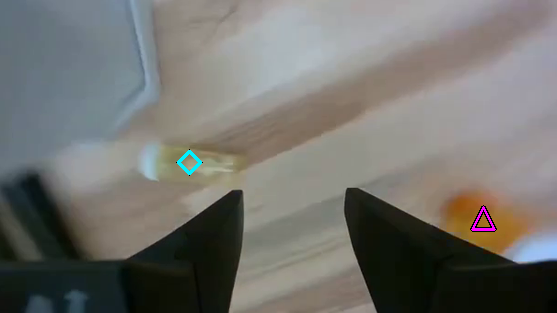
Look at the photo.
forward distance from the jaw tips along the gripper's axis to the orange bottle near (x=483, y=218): 8 centimeters
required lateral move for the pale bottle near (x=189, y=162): left
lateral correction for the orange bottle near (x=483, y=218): right
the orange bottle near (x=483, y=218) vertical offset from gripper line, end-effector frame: down: 6 centimeters
